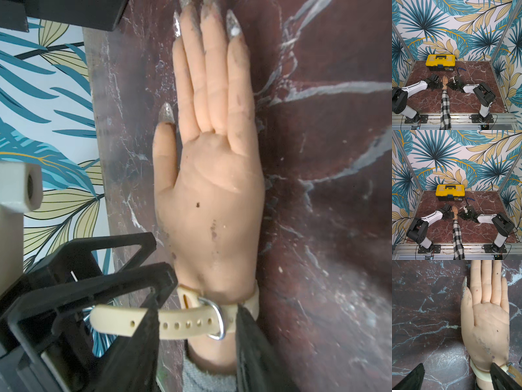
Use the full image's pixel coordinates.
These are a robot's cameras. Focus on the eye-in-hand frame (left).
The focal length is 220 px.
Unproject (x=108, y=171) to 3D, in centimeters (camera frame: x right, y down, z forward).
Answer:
(-18.9, -5.0, 47.2)

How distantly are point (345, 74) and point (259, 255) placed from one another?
0.101 meters

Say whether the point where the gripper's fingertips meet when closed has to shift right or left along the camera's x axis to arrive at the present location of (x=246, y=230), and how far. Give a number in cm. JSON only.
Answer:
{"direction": "right", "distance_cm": 2.6}

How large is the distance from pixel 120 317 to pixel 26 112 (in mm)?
579

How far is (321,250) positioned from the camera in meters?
0.109

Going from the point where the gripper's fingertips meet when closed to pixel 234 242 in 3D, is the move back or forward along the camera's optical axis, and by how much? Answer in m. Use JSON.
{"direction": "forward", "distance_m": 0.021}

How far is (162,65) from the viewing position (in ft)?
0.701

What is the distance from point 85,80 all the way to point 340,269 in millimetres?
663

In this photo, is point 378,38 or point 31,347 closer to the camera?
point 378,38

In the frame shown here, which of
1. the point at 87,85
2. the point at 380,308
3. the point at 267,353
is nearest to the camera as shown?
the point at 267,353

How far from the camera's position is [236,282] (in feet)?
0.399

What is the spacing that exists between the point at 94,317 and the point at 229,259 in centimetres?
7.7

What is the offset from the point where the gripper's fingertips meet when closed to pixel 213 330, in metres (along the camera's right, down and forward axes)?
(0.009, 0.017, 0.021)

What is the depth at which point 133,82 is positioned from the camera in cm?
28.3

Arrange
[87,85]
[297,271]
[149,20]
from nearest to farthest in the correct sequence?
[297,271], [149,20], [87,85]

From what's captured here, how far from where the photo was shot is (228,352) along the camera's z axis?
0.124 metres

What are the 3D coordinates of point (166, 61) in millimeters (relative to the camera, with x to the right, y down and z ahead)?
(-28, -119, 207)

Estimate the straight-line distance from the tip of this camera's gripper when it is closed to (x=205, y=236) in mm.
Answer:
39

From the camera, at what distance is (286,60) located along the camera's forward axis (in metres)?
0.109

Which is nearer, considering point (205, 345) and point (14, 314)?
point (14, 314)

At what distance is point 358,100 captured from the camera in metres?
0.087

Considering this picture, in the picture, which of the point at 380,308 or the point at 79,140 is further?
the point at 79,140

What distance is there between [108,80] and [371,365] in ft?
1.440

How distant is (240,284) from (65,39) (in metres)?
0.679

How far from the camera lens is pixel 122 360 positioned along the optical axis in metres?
0.067

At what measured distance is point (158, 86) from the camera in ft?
0.744

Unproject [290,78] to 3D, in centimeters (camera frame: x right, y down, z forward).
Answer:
(4.7, -5.4, 10.9)
